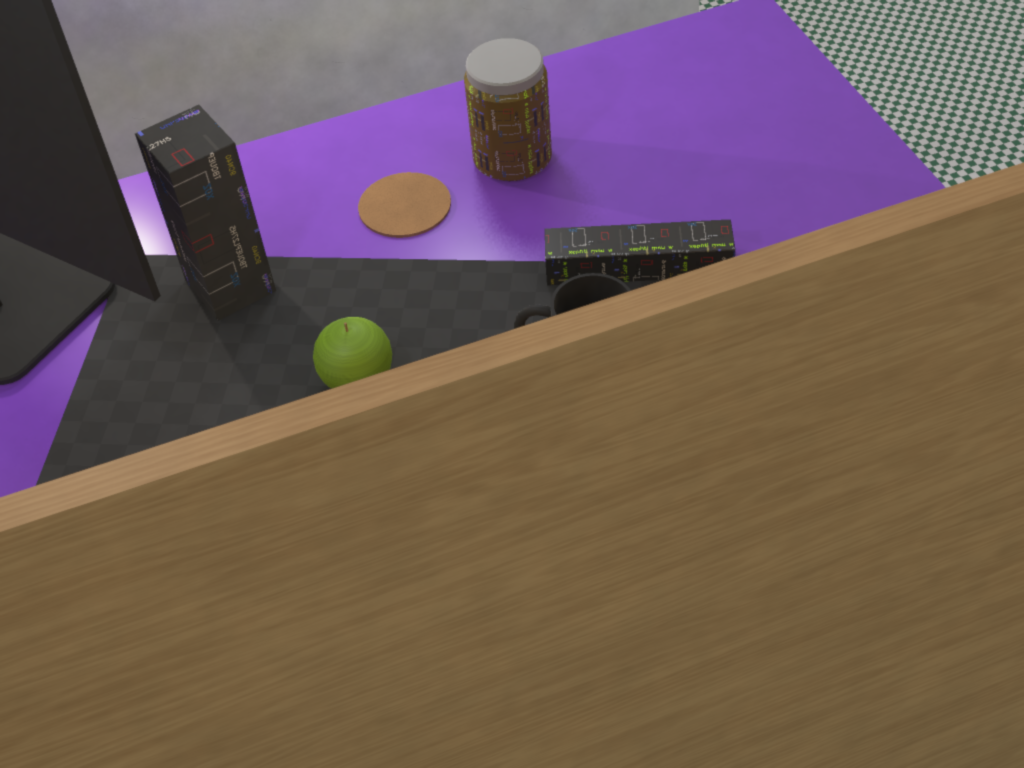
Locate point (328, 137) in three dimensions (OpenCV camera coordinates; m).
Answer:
(-0.206, -0.277, 1.560)

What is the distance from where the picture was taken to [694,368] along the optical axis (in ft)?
2.42

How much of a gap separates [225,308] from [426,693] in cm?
61.5

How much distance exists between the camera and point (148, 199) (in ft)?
4.96

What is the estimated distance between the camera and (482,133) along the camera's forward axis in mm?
1446

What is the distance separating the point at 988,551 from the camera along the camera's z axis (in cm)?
102.9

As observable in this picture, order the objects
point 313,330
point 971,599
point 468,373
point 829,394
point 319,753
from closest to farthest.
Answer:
point 468,373
point 829,394
point 319,753
point 971,599
point 313,330

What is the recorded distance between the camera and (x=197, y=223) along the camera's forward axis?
1.29 metres

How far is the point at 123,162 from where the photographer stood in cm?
175.9

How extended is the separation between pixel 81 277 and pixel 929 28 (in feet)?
6.04

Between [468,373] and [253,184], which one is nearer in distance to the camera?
[468,373]

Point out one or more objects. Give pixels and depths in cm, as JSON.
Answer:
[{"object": "box", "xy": [637, 249], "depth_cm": 135.6}, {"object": "coaster", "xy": [404, 205], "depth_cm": 147.1}]

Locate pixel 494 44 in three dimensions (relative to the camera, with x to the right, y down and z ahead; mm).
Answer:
(-18, -351, 1436)

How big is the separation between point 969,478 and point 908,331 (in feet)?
0.65

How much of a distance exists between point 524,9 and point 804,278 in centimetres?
119.2

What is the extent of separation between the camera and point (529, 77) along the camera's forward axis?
4.584 ft

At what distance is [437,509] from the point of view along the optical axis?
74.1cm

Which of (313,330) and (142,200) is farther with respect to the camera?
(142,200)
